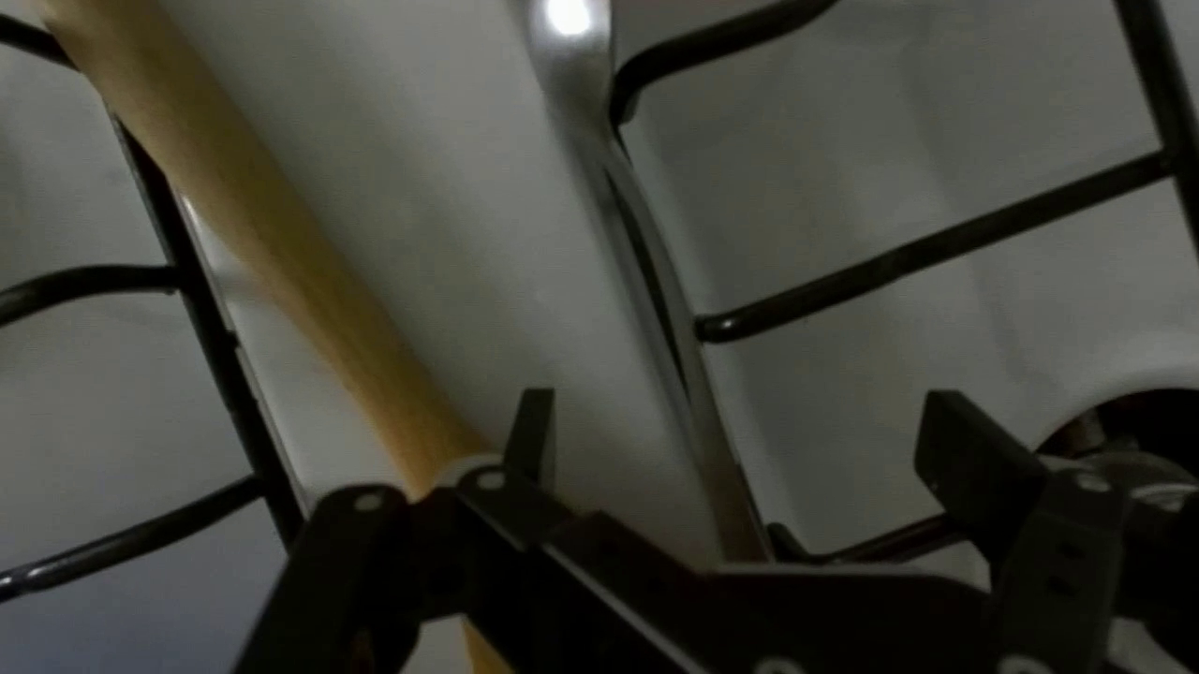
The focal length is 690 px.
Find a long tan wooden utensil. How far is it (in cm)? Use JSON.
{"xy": [275, 254], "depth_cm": 15.8}
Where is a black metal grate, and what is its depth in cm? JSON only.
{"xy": [937, 247], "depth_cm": 15.4}
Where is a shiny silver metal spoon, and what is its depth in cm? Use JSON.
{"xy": [673, 291], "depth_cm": 17.9}
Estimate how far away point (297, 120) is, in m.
0.17
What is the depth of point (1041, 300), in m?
0.20
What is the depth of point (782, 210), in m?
0.20
